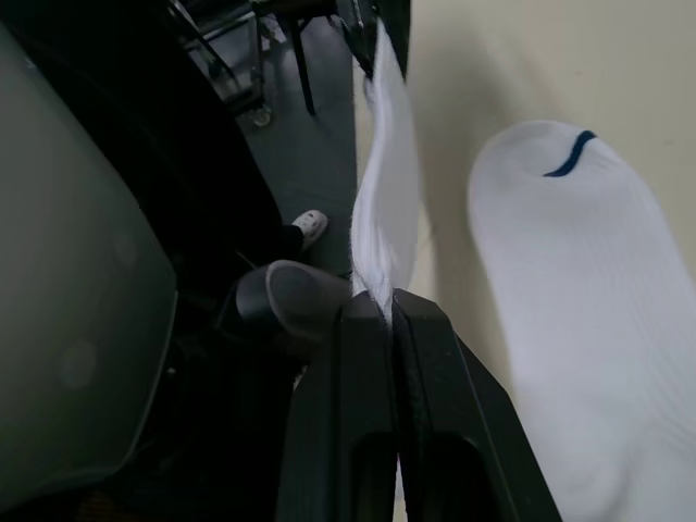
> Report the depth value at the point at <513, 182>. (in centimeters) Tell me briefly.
I'd say 22.4 cm.
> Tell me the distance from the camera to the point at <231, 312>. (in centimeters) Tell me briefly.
40.1 cm, roughly.
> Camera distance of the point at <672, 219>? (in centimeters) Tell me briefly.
Estimated at 18.3 cm.
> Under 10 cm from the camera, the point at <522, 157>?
No
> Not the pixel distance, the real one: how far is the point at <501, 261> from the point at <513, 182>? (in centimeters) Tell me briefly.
Somewhere around 4.8 cm.
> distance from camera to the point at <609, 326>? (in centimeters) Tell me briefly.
Approximately 17.0 cm.
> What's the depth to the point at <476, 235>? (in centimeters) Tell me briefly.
21.8 cm.
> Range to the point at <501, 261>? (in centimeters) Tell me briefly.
20.5 cm, roughly.
